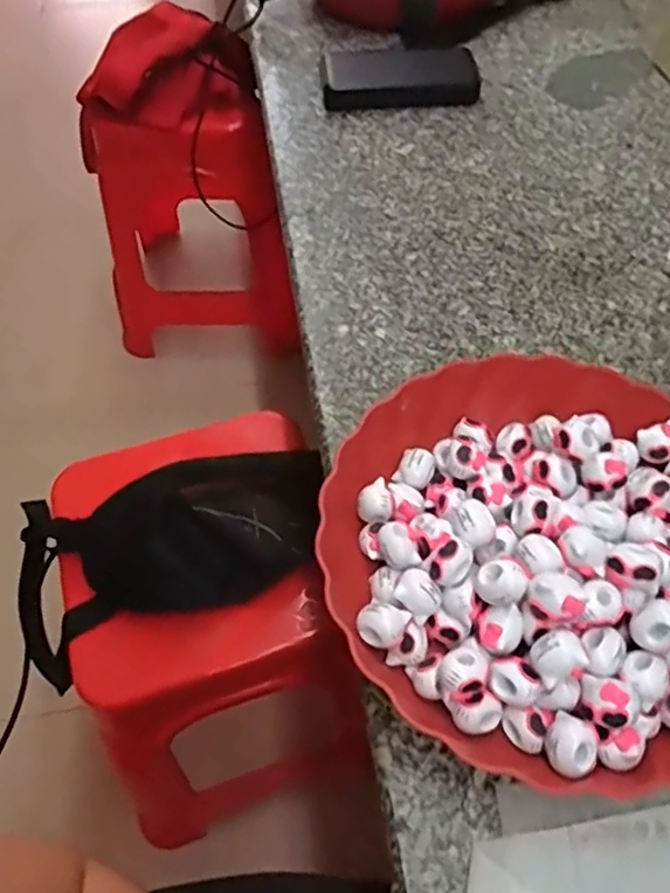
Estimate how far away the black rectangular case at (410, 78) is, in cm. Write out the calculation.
Edges: (322, 82), (479, 75)
Real size: about 16.0 cm
Size in the image = sqrt((479 - 322)^2 + (82 - 75)^2) = 157 px
Focal length: about 680 px
Distance = focal length * real size / size in the image = 680 * 16.0 / 157 = 69.3 cm
